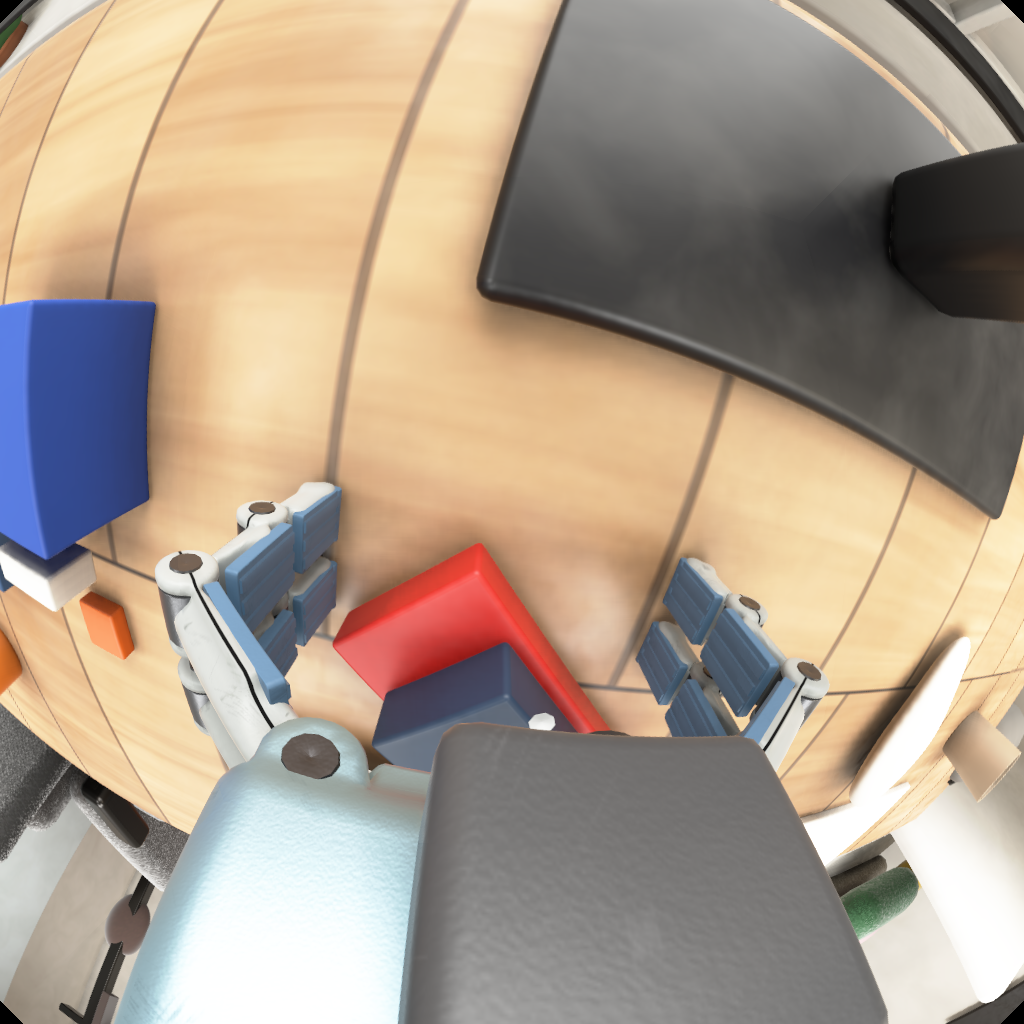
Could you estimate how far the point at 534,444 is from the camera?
0.428 feet

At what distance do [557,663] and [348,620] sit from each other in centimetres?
7.7

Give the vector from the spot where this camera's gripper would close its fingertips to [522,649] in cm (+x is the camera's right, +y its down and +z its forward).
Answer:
(0.6, 1.9, -1.7)

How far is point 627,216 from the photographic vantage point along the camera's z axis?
3.77 inches

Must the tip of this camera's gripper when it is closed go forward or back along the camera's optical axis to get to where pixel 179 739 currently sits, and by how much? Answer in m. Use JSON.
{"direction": "forward", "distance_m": 0.038}

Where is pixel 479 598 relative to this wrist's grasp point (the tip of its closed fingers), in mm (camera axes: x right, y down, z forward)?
(-6, 0, -24)

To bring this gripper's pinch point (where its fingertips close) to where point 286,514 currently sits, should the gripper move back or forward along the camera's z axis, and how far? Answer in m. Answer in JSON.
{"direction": "back", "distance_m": 0.043}

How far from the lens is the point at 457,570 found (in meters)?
0.128

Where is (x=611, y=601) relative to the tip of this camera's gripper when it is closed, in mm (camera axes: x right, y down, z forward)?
(40, 8, 4)

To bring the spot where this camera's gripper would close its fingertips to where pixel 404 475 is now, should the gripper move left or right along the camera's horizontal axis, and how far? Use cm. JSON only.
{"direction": "left", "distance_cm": 3.1}

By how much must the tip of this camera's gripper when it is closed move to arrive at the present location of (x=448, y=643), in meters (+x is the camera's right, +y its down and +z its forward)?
(-0.017, 0.016, -0.018)

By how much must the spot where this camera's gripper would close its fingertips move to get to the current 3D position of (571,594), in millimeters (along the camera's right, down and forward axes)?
(24, 4, 2)

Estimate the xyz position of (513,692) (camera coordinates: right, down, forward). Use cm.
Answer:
(0.0, 4.9, 10.9)

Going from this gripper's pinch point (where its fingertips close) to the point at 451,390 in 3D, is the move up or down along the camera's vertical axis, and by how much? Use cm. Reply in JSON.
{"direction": "up", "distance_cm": 6.2}

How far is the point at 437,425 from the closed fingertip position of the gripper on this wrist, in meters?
0.059

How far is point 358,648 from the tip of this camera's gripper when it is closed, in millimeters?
55

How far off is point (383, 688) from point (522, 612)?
0.056m

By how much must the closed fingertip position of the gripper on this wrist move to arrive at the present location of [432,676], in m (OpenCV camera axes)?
(-0.023, 0.028, -0.017)

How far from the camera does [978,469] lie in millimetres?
124

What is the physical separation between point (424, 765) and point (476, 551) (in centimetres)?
7.1
